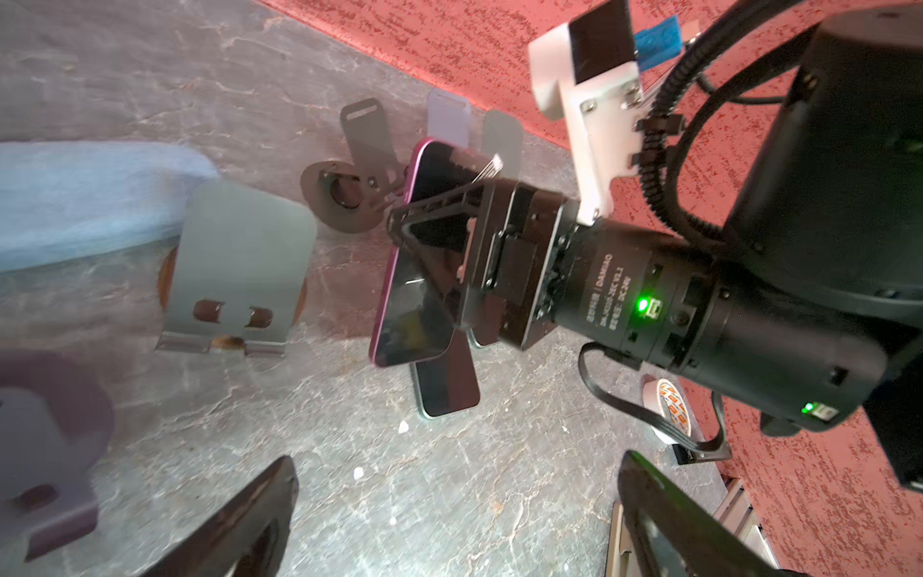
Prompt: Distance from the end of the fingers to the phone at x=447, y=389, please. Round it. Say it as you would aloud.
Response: Twenty-three centimetres.

